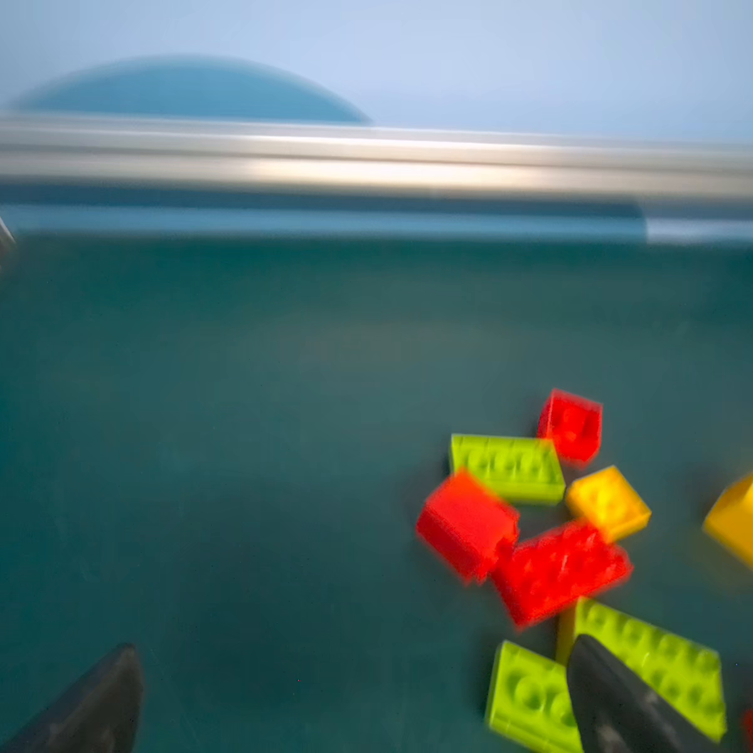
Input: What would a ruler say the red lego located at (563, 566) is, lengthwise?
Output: ~63 millimetres
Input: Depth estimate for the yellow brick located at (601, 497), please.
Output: ~243 millimetres
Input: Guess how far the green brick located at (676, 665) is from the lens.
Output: ~191 millimetres
